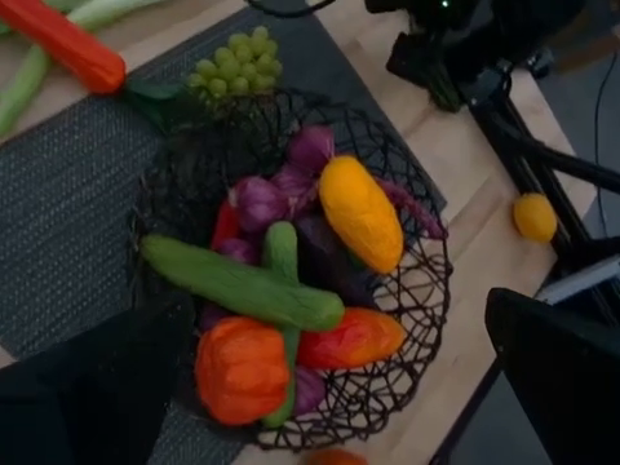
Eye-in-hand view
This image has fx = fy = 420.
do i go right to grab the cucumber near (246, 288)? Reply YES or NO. NO.
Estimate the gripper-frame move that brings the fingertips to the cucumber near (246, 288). The fingertips will meet the cucumber near (246, 288) after a gripper-frame move of 5.7 cm left, 8.8 cm down and 18.3 cm forward.
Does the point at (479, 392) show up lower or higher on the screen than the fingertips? In the image, the point at (479, 392) appears lower than the fingertips.
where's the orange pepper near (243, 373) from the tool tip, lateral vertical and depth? That's 5.4 cm left, 12.6 cm down and 13.4 cm forward.
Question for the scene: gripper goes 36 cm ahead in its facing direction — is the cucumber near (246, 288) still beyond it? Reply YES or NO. NO.
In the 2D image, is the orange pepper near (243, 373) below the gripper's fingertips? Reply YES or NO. YES.
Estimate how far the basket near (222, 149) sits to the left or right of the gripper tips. Probably 9.3 cm left.
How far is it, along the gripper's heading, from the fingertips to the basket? It's 30.9 cm.
